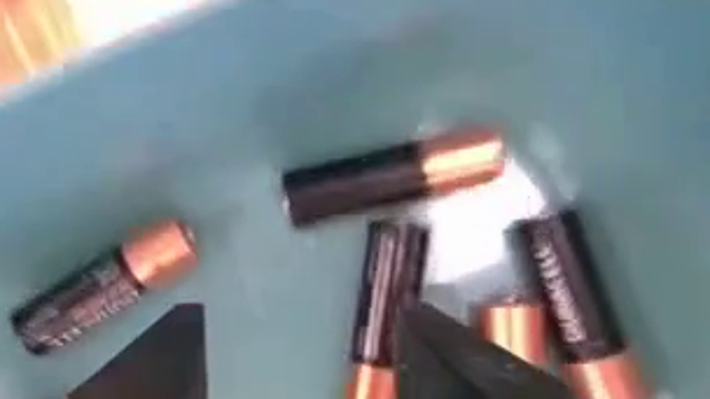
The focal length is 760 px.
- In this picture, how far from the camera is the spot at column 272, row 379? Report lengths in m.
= 0.180
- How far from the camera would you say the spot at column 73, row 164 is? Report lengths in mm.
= 150
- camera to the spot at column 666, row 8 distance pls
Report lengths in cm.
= 13.8
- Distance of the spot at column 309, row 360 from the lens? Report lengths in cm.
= 18.0
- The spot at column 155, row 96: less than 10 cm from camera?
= Nope
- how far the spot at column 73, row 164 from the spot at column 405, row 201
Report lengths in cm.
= 7.4
